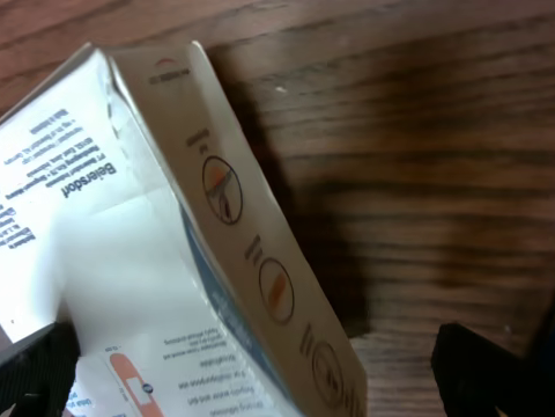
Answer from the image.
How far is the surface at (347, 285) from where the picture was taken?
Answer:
0.118 m, roughly.
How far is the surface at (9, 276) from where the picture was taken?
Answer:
0.088 m, roughly.
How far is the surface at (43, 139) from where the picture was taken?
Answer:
0.072 m, roughly.
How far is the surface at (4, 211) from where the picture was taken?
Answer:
0.081 m, roughly.
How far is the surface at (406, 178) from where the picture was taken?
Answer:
0.103 m, roughly.
